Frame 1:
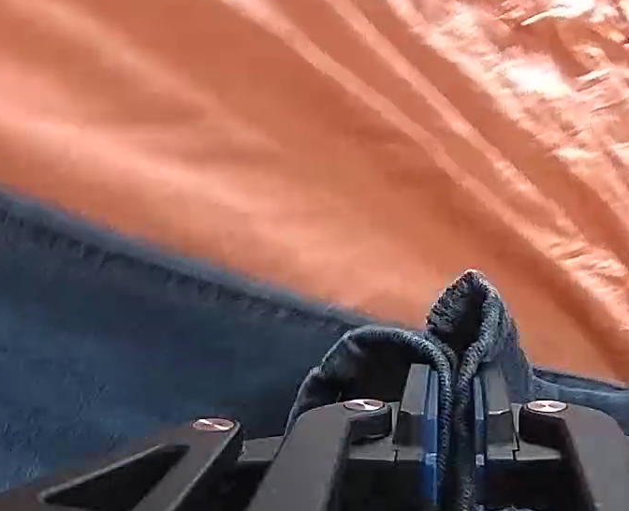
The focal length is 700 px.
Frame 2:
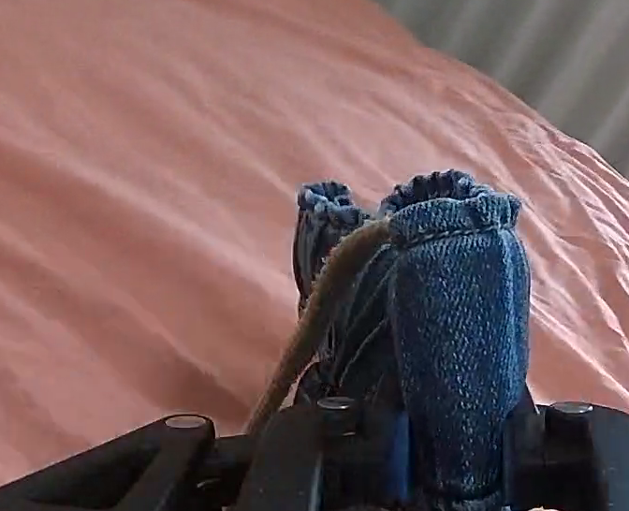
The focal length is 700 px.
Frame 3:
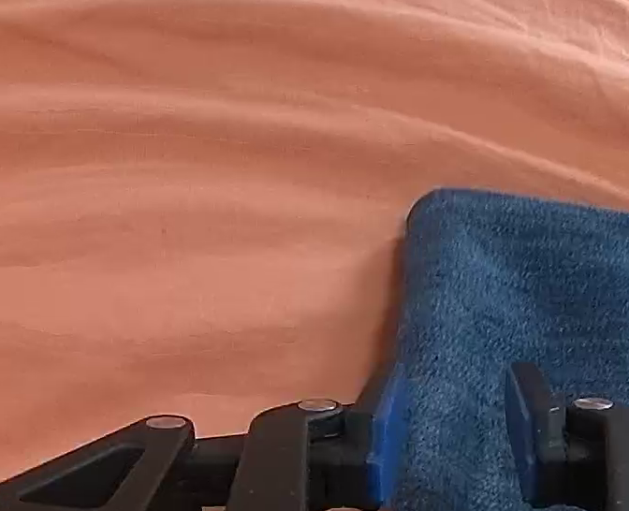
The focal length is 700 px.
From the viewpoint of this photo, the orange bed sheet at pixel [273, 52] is 30.0 cm away.
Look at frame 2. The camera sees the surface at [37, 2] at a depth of 60.5 cm.
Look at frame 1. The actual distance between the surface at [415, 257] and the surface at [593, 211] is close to 18.1 cm.
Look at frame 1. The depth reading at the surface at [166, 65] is 32.5 cm.
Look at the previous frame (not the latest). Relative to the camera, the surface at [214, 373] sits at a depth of 39.2 cm.
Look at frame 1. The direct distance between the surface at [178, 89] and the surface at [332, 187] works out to 8.6 cm.
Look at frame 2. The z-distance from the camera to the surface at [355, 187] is 61.2 cm.
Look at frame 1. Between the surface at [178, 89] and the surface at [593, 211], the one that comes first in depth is the surface at [178, 89].
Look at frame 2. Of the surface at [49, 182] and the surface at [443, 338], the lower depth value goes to the surface at [443, 338].
